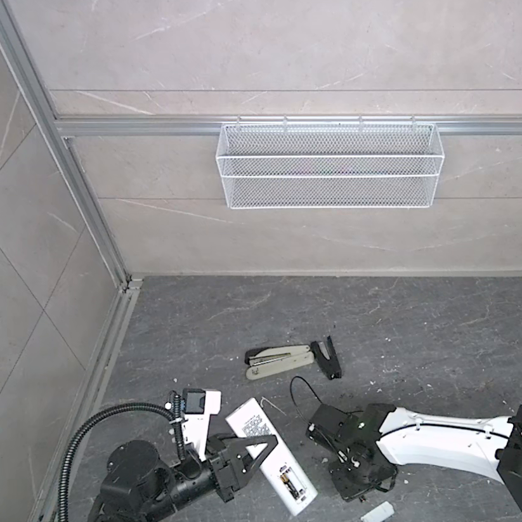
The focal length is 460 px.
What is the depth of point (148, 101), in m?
0.911
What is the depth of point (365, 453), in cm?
63.6
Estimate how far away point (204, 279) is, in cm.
123.5
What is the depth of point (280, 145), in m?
0.944
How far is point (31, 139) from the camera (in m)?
0.893
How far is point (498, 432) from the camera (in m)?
0.518
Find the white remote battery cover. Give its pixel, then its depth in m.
(379, 514), 0.846 m
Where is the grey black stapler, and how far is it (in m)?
(263, 361), 1.036 m
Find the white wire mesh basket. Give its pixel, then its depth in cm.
(256, 172), 89.8 cm
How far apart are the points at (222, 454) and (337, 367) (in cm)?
45.3
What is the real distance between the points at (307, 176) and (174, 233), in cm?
43.5
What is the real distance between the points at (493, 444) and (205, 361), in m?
0.716
